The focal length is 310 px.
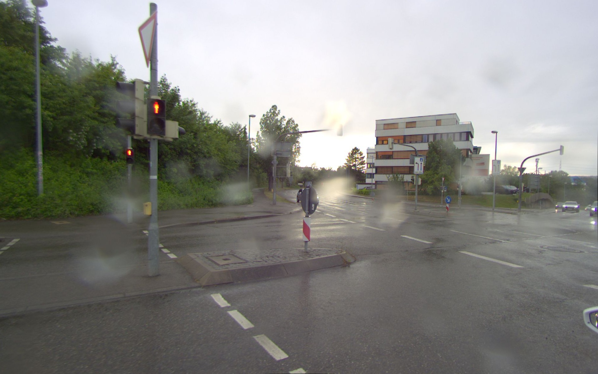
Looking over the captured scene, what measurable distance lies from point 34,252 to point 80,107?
7.37 m

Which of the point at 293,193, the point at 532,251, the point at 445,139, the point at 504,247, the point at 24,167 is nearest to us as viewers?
the point at 293,193

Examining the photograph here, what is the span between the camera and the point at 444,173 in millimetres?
51657

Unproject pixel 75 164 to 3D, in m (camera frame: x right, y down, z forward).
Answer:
(-11.59, -1.21, 15.76)

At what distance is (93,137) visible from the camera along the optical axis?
55.7 ft

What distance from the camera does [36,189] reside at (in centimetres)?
1220

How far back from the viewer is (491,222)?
1672 cm

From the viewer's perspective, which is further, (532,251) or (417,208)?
(417,208)

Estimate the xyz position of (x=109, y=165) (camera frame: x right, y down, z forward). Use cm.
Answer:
(-1035, -124, 1652)

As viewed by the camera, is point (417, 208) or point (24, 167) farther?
point (417, 208)

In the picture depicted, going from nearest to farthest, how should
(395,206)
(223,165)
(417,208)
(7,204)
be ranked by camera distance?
(7,204), (417,208), (395,206), (223,165)

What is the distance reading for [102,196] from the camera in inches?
556

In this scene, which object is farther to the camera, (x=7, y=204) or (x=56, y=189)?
(x=56, y=189)

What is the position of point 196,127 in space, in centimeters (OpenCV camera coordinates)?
(-836, -470, 2435)

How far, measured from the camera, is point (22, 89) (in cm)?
1416

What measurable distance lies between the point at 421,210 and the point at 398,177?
120ft

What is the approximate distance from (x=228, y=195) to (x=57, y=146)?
9.88 metres

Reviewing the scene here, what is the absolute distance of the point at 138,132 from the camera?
4.87 metres

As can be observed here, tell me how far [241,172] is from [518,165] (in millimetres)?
34716

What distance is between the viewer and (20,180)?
12.4 meters

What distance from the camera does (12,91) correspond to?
45.2ft

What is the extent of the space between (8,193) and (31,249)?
2199 mm

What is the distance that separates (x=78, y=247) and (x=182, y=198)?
6.11 meters
